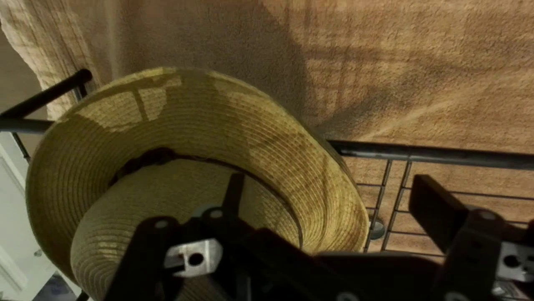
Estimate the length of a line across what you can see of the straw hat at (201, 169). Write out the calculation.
Actual span ≈ 25.9 cm
Endpoints: (27, 203), (329, 145)
Apparent span = √((329 - 27)² + (203 - 145)²) = 308 px
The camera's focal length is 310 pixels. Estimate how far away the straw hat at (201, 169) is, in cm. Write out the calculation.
Distance from the camera = focal length × actual span / apparent span = 310 × 25.9 / 308 = 26.1 cm
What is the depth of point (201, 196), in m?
0.233
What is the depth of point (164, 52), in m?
0.386
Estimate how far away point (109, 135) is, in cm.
27.2
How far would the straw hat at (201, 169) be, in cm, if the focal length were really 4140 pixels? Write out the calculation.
Distance from the camera = focal length × actual span / apparent span = 4140 × 25.9 / 308 = 348.1 cm
